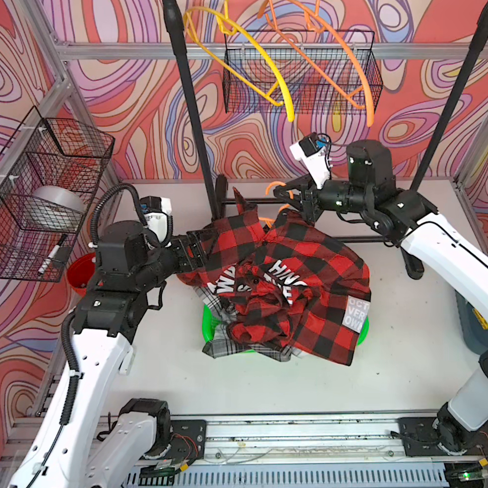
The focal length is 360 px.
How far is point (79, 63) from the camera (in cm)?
94.2
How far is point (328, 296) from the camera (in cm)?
80.7
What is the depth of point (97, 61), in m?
0.94
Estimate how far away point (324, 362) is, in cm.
75.2
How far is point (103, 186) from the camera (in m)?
1.21
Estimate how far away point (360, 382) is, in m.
0.83
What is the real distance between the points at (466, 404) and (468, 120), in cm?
82.1
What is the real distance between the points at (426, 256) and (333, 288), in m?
0.31
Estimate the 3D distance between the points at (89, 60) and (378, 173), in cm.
81.6
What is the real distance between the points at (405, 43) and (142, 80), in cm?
70.2
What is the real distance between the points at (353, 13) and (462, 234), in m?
0.70
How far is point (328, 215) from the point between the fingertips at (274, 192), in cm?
11.8
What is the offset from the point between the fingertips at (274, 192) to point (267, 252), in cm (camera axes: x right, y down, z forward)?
-1.5, 12.3, 4.9
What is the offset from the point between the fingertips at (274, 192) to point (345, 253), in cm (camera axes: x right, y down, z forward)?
14.0, 12.1, 0.7
